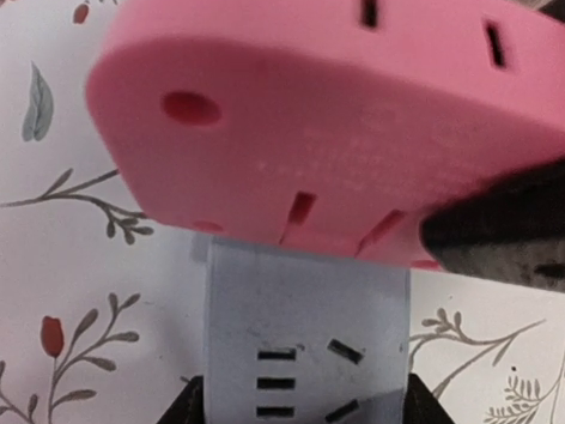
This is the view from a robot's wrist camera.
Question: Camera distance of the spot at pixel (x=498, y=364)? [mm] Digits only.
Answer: 115

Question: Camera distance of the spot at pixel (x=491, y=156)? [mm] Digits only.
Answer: 35

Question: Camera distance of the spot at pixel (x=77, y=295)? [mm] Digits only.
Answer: 102

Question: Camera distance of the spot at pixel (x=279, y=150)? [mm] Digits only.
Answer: 41

